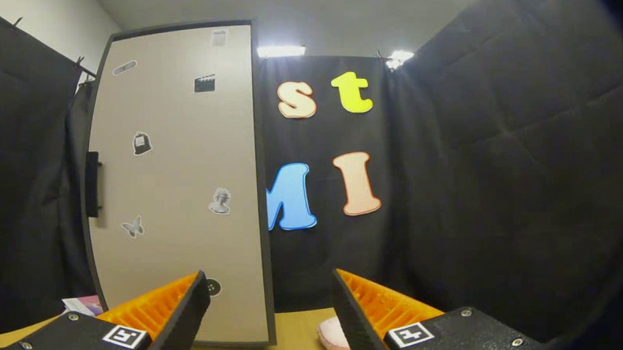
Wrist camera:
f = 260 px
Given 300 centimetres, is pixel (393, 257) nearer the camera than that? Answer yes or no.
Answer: Yes.
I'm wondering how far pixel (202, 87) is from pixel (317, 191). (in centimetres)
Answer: The distance is about 75.6 centimetres.
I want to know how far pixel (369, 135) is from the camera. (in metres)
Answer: Estimated at 1.200 metres.
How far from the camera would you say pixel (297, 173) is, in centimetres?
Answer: Roughly 111.1 centimetres from the viewpoint.
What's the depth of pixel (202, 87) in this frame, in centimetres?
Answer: Pixel (202, 87) sits about 45.4 centimetres away.
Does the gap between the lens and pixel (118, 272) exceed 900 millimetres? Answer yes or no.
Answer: No.
